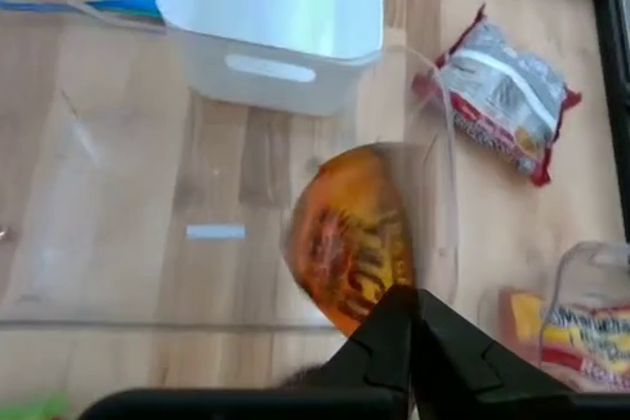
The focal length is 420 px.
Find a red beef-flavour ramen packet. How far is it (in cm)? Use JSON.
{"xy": [513, 97], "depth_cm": 35.3}
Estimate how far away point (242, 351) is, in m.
0.285
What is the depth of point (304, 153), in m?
0.332
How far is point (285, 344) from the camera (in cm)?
29.3
